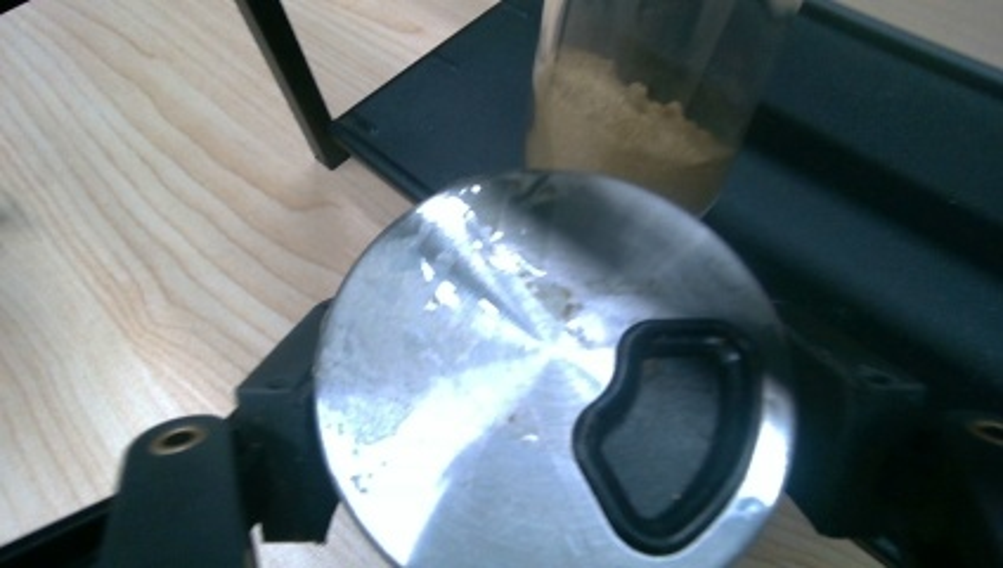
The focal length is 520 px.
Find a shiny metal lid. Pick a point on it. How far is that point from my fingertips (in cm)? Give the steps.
Where the fingertips would meet: at (541, 315), depth: about 11.2 cm
Shiny metal lid: at (495, 292), depth: about 6.9 cm
Forward = object depth - fingertip depth = 6.9 - 11.2 = -4.3 cm
Right of the fingertips: about -1.0 cm
Down from the fingertips: about -0.6 cm
Distance = sqrt(forward^2 + right^2 + down^2) = sqrt((-4.3)^2 + (-1.0)^2 + (-0.6)^2) = 4.5 cm
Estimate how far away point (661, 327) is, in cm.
6.8
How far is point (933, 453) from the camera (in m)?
0.064
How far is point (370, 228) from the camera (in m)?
0.194
